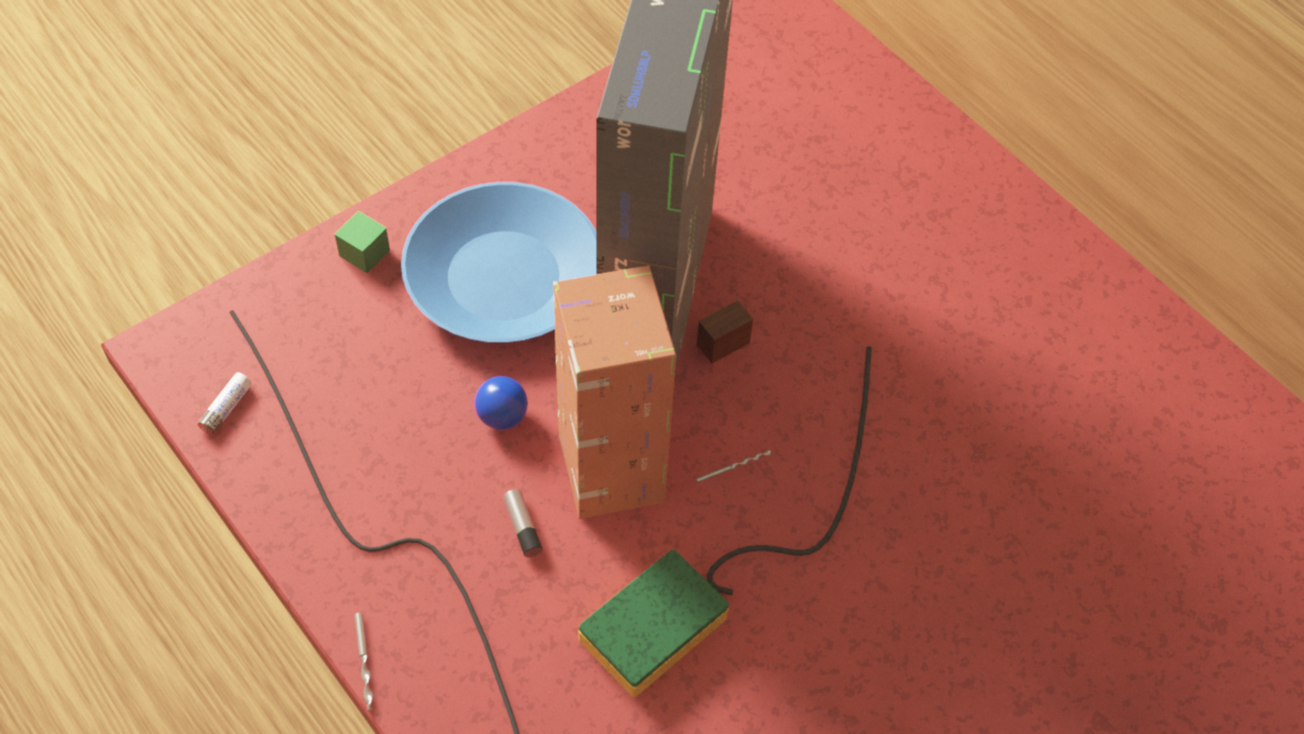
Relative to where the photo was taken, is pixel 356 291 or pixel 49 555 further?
pixel 49 555

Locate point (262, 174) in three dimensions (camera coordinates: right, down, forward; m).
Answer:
(-0.542, -0.267, 2.209)

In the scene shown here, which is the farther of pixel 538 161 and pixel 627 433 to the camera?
pixel 538 161

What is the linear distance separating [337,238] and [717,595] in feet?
1.394

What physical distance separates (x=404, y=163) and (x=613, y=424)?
1.257m

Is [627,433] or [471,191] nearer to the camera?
[627,433]

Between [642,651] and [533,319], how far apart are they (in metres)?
0.299

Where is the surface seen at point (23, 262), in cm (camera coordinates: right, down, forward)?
(-83.6, -13.9, 211.4)

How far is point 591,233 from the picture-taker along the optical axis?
1.272 m

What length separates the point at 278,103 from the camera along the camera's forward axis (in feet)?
7.488

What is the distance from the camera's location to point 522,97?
2.304m

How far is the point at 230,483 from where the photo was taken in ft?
3.822

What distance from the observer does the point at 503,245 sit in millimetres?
1289

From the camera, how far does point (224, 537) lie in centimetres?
189.9

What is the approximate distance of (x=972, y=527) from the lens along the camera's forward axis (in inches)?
45.81

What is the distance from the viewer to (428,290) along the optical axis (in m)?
1.249

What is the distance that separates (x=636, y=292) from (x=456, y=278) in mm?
281

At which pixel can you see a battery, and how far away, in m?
(522, 523), 1.139 m
